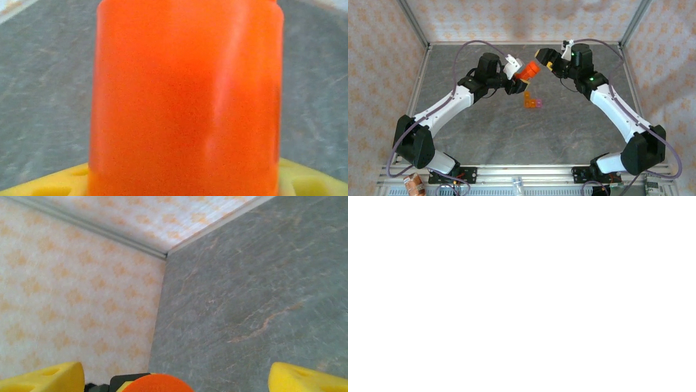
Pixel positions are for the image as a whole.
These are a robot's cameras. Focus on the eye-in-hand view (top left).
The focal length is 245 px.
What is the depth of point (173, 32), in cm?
5.1
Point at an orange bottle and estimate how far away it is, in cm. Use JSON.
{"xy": [184, 101], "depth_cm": 5.1}
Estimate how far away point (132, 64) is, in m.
0.05
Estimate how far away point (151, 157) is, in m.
0.05
